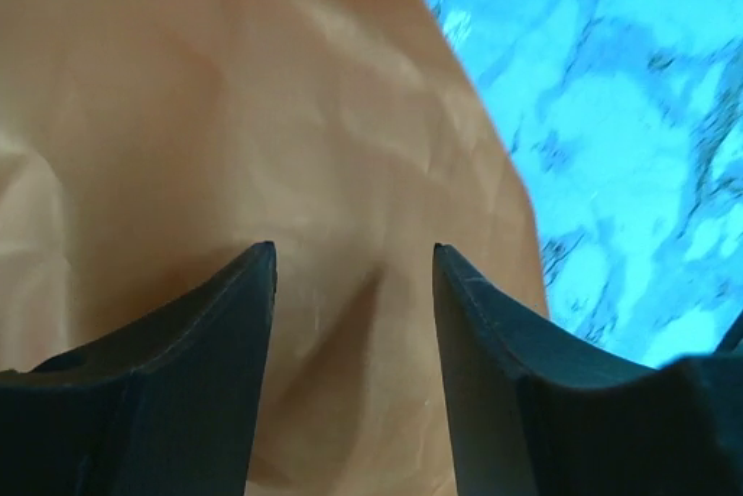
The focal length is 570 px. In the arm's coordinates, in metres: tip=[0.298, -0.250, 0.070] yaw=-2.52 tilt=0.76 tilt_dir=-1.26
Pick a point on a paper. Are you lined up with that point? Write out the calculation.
Paper: at (178, 62)
Going straight down, the gripper lands at: (318, 219)
Offset right in the image ≈ -0.043 m
Offset up in the image ≈ 0.053 m
Image right, in the arm's axes = (cos(yaw), sin(yaw)) = (cos(-2.52), sin(-2.52)) = (-0.813, -0.582)
Image up, in the arm's axes = (-sin(yaw), cos(yaw)) = (0.582, -0.813)
Move = offset right * image right + offset up * image up = -0.043 * (-0.813, -0.582) + 0.053 * (0.582, -0.813) = (0.066, -0.018) m
Goal = tip + move = (0.298, -0.250) + (0.066, -0.018) = (0.364, -0.268) m
Distance to move = sqrt(0.066^2 + (-0.018)^2) = 0.068 m
Lined up (within 0.02 m)? 0.068 >= 0.02, so no
